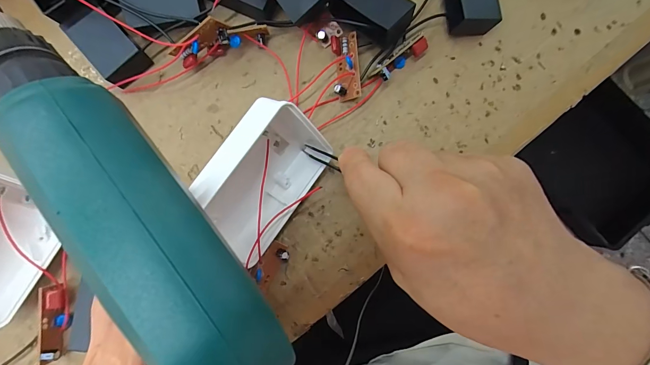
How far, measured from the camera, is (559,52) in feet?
0.732

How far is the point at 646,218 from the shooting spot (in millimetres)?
890

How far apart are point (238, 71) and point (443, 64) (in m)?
0.141

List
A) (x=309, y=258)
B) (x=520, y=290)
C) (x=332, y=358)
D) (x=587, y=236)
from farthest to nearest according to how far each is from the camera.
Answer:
(x=587, y=236) > (x=332, y=358) > (x=309, y=258) > (x=520, y=290)

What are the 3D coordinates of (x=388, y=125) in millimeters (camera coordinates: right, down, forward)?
(43, -39, 218)

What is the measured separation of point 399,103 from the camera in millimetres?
219

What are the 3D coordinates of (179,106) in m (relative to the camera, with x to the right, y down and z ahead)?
(-0.100, -0.052, 0.220)

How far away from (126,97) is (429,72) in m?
0.207

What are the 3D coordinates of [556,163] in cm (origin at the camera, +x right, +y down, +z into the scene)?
(71.7, -6.0, 99.8)

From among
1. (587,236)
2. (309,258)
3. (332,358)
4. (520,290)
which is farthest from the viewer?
(587,236)

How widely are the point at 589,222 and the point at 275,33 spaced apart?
1.075m

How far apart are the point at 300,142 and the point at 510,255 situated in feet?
0.449

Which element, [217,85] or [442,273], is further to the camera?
[217,85]

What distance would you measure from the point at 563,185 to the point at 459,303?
1.095 m

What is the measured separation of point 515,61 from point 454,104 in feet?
0.173

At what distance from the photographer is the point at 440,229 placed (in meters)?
0.118

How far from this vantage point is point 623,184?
2.935ft

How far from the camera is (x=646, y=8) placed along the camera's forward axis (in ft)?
0.737

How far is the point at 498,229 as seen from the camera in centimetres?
12.1

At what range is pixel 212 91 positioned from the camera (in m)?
0.220

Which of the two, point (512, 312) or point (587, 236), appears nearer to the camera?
point (512, 312)

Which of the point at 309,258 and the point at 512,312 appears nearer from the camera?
the point at 512,312

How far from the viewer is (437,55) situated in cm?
22.3
